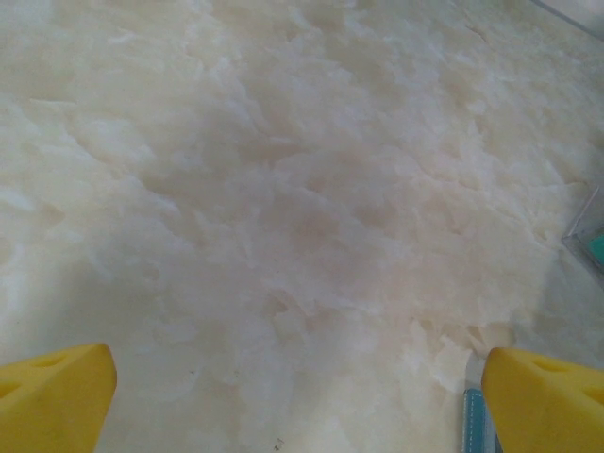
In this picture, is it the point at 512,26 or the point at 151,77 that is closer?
the point at 151,77

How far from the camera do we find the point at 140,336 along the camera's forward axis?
6.85 inches

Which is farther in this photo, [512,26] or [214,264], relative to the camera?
[512,26]

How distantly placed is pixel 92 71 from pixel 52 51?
0.079 ft

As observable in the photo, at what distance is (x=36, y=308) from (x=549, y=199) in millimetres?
370

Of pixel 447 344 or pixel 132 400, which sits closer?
pixel 132 400

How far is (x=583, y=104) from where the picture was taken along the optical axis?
1.285 feet

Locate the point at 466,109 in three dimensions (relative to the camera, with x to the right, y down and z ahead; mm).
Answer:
(149, -104, 321)

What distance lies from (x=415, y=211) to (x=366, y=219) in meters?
0.041

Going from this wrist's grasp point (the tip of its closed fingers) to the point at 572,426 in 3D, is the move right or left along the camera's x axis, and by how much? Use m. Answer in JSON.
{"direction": "right", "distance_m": 0.048}

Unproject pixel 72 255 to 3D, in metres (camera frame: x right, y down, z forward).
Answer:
(-0.108, 0.012, 0.177)

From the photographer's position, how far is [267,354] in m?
0.190

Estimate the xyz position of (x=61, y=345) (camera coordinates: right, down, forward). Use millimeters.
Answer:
(-103, 51, 162)

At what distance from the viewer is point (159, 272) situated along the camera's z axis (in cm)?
18.8

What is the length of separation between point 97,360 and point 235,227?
12.8 centimetres

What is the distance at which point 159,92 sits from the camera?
227 millimetres

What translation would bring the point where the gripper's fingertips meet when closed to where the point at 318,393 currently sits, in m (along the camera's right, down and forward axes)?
(0.011, 0.050, 0.098)

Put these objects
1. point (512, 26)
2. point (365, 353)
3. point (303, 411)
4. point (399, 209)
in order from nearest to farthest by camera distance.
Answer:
point (303, 411)
point (365, 353)
point (399, 209)
point (512, 26)

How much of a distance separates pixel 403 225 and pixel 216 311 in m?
0.136

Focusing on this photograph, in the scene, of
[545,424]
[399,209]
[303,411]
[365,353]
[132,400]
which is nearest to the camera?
[545,424]

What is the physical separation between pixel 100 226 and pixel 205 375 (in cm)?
9.1

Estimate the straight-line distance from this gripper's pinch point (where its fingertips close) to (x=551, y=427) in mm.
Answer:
54

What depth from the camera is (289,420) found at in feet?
0.597

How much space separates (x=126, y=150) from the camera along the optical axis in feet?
0.675

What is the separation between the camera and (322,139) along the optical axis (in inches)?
10.04

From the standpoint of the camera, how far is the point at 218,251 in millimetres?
202

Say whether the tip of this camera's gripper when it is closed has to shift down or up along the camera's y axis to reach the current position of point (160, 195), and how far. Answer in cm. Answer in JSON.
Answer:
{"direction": "up", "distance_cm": 5.3}
